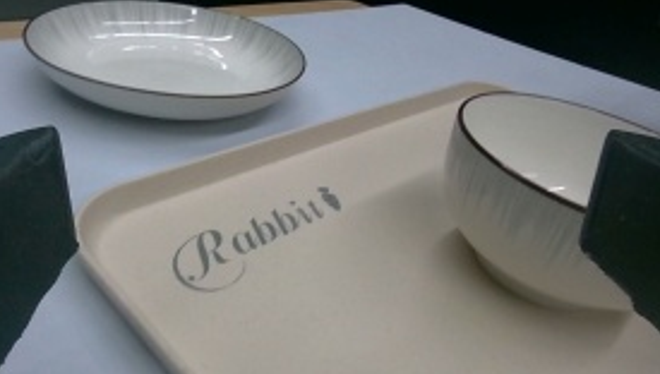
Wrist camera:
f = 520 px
the surface at (x=476, y=274) or the tray located at (x=346, y=322) nearer camera:
The tray located at (x=346, y=322).
the surface at (x=99, y=308) camera depth:
0.179 metres.
the surface at (x=486, y=332) depth from viewpoint:
0.210 metres.
the bowl located at (x=529, y=195) distance to camera:
0.186 metres.
d(the bowl located at (x=529, y=195), the surface at (x=262, y=75)):
0.236 metres.
farther one between the surface at (x=421, y=353) and the surface at (x=262, y=75):
The surface at (x=262, y=75).
the surface at (x=392, y=195) z distance from camera:
0.283 metres.
camera range to the surface at (x=116, y=188):
0.215 metres.
